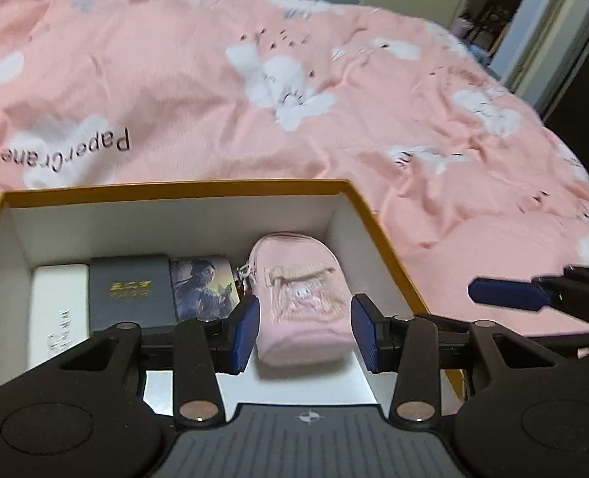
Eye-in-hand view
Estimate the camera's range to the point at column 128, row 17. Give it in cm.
Roughly 42.1 centimetres from the viewpoint.
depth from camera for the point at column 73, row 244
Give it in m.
I'd say 0.271 metres.
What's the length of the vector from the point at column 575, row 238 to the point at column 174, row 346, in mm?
Somewhere around 456 millimetres.
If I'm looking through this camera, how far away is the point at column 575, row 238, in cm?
The point at column 575, row 238 sits about 35.3 centimetres away.
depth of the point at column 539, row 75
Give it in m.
1.568 metres, roughly.
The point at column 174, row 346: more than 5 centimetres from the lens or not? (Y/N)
Y.
